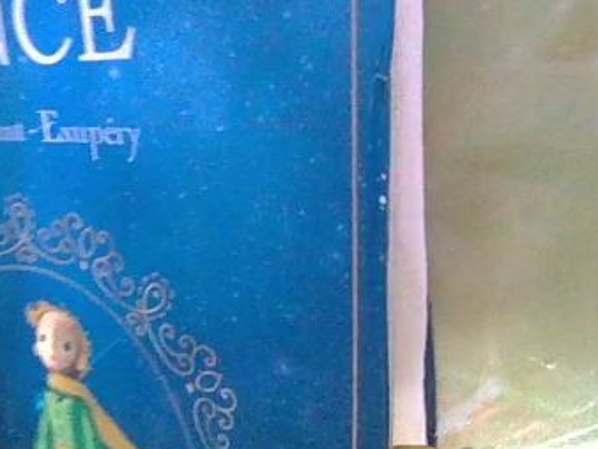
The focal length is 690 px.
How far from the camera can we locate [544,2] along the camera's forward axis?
3.84 inches

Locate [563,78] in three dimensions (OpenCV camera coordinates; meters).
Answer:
(0.037, -0.021, 0.100)

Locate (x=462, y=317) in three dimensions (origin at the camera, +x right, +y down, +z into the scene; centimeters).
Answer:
(2.6, 1.5, 11.3)

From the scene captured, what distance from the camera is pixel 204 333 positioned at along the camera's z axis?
0.341 ft

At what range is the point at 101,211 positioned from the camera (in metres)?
0.105

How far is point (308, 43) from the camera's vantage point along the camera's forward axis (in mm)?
89

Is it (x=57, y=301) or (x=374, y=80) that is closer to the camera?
(x=374, y=80)

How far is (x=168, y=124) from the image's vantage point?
98 millimetres

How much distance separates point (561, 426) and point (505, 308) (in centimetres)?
2.2

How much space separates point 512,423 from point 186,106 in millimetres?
73

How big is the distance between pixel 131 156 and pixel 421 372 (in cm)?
5.7

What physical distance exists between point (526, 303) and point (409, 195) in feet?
0.082

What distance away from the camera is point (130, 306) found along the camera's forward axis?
0.354 feet

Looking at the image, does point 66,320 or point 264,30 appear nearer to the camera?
point 264,30

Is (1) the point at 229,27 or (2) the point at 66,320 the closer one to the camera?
(1) the point at 229,27

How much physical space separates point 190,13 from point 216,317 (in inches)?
1.73

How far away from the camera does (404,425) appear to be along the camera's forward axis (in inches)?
4.52

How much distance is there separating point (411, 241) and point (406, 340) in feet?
0.054

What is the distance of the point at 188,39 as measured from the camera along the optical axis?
0.306 ft

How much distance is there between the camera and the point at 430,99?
10.5 centimetres

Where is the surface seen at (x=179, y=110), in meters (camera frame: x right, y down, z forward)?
(-0.017, -0.016, 0.096)
